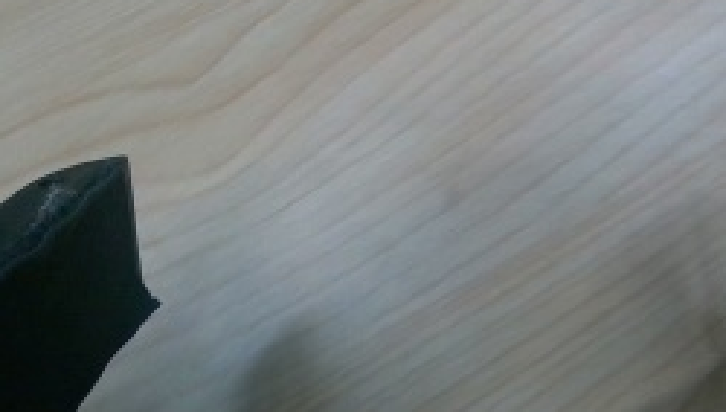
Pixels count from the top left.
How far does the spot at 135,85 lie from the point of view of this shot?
150 millimeters
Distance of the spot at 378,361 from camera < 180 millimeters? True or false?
True
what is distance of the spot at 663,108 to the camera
119 millimeters
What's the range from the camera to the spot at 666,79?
122 millimeters
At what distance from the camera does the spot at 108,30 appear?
160 millimeters
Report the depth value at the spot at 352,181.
128 millimeters
